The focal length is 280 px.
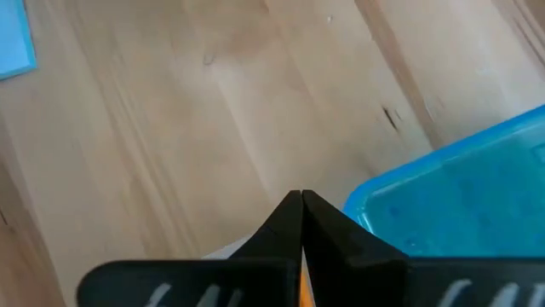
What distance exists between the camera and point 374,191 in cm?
13.1

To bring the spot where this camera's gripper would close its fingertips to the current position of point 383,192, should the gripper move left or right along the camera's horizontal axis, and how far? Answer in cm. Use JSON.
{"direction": "right", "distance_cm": 4.0}

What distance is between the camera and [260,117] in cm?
14.1

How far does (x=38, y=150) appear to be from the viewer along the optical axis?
155 mm

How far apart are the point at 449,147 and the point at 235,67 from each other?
112mm

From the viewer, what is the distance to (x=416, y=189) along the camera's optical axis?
13.0cm

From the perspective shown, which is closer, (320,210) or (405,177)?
(320,210)

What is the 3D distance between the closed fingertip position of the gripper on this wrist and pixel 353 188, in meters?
0.04

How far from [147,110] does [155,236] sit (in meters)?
0.07

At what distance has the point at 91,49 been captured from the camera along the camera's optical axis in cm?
15.6

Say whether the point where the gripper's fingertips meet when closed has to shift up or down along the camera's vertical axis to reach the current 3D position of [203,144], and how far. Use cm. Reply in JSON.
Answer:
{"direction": "up", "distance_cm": 2.3}

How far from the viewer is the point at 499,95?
0.13 meters

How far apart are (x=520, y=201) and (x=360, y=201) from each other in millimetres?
71

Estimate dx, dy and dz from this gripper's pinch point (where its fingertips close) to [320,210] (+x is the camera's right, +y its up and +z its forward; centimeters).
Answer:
(0.3, 0.1, -2.4)

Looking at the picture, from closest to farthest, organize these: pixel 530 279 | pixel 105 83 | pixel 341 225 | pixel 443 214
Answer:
pixel 530 279, pixel 341 225, pixel 443 214, pixel 105 83

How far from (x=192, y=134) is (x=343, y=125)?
0.08 m

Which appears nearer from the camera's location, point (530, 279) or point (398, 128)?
point (530, 279)

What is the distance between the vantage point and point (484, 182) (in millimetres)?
126

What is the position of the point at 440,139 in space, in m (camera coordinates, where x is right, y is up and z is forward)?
(0.077, 0.007, 0.129)

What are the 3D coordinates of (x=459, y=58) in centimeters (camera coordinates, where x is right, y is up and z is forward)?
(8.7, 4.5, 13.0)

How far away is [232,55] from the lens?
0.475ft

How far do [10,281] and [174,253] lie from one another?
97 mm

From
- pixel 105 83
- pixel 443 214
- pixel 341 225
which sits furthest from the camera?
pixel 105 83

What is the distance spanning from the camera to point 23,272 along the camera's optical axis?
152mm

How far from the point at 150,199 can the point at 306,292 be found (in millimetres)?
92

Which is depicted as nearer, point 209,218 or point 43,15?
point 209,218

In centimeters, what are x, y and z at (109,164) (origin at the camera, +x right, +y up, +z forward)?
(-9.2, -0.6, 14.9)
